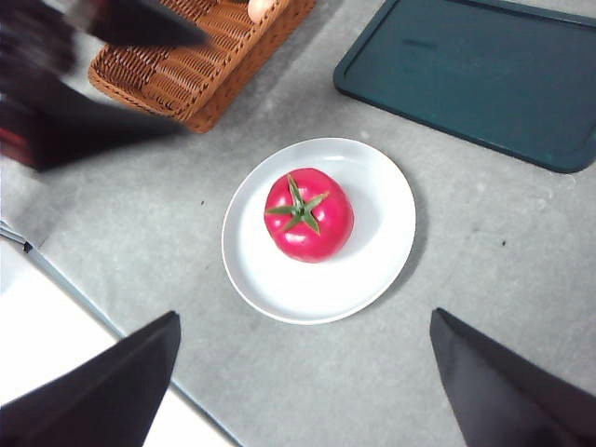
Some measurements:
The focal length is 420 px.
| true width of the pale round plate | 18.4cm |
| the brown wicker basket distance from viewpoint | 54.5cm |
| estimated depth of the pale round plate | 37.9cm |
